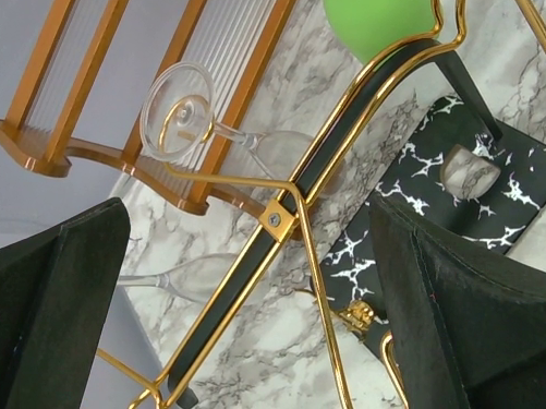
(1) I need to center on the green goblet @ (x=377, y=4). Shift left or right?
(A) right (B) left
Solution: (A)
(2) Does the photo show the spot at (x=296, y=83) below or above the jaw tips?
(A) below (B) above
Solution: (B)
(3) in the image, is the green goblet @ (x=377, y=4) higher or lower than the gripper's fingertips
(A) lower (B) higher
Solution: (B)
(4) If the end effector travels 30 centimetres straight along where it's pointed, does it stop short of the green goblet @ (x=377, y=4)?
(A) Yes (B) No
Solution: (B)
